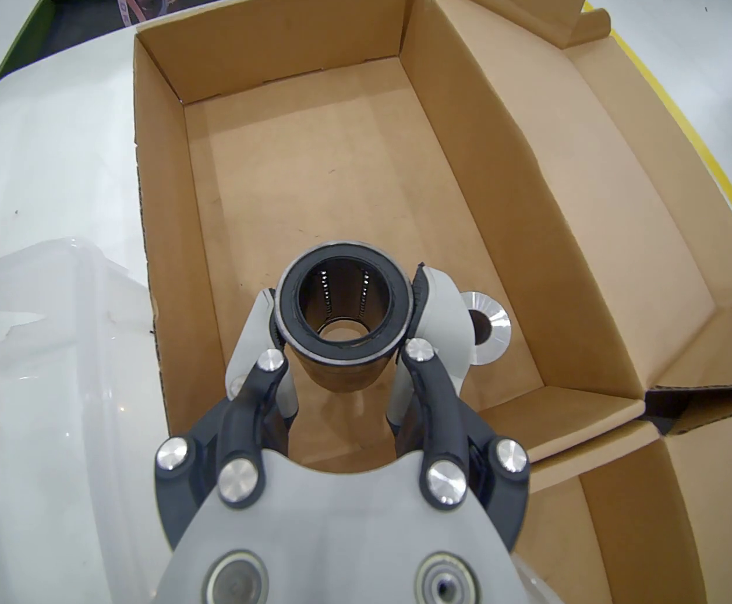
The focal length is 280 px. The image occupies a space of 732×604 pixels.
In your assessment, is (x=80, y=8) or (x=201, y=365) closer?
(x=201, y=365)

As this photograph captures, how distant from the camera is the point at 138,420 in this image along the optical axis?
0.18m

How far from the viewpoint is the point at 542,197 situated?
0.15m

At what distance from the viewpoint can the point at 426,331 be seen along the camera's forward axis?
0.327 feet

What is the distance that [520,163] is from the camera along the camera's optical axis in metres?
0.15

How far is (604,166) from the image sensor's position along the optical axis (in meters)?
0.19

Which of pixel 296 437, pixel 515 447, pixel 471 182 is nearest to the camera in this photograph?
pixel 515 447

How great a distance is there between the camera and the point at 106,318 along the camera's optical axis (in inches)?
3.91

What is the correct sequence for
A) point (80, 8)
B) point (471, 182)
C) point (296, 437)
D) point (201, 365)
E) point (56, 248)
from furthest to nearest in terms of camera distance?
point (80, 8)
point (471, 182)
point (296, 437)
point (201, 365)
point (56, 248)

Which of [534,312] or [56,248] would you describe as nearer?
[56,248]

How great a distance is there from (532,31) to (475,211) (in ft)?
0.70

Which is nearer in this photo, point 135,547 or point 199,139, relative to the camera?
point 135,547

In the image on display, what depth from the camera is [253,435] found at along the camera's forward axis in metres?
0.07

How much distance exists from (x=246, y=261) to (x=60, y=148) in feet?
0.73

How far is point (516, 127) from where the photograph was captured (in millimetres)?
153

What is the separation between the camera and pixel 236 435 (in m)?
0.07

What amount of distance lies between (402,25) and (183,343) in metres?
0.30

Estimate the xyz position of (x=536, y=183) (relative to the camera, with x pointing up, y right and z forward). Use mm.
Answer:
(65, 93, 149)

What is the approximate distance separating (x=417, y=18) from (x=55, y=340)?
356 mm

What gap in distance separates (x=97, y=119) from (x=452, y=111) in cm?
31.6

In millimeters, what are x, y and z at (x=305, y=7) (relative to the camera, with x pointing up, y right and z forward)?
(224, -46, 187)

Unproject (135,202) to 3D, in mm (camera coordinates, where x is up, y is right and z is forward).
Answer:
(81, -189, 210)
